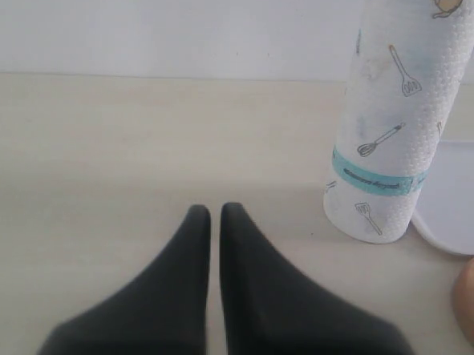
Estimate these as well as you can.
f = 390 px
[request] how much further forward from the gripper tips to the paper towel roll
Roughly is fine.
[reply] 191mm
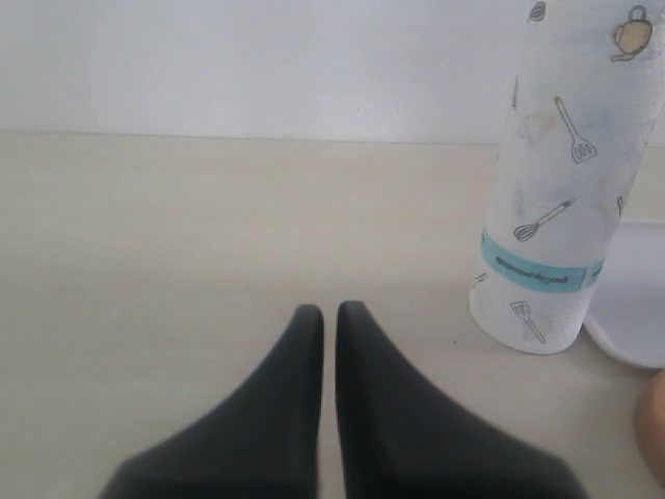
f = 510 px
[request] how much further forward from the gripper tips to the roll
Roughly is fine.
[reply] 195mm
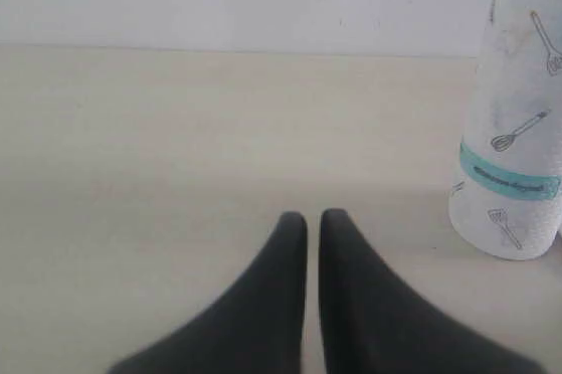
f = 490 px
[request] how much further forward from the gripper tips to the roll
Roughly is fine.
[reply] 191mm
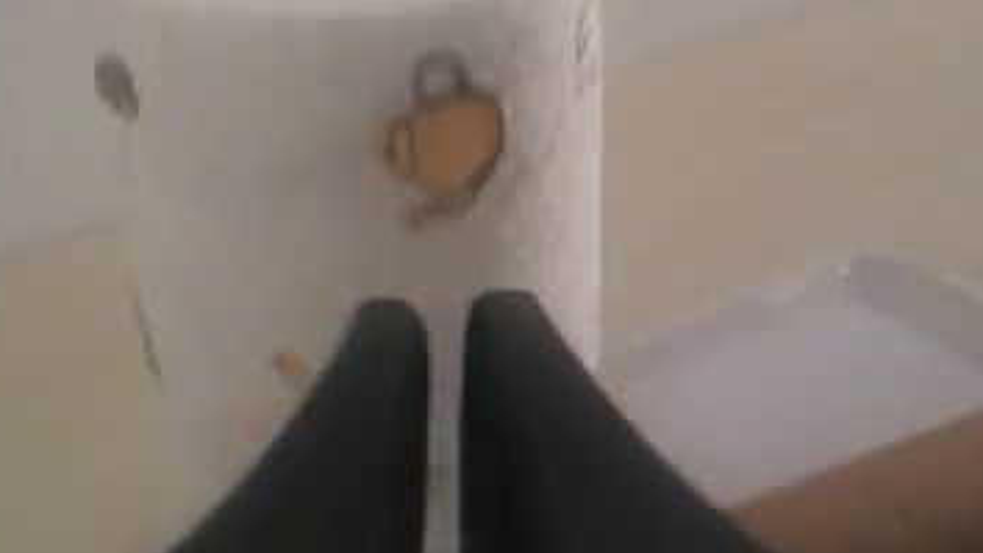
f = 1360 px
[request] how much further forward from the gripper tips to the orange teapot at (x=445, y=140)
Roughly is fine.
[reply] 72mm
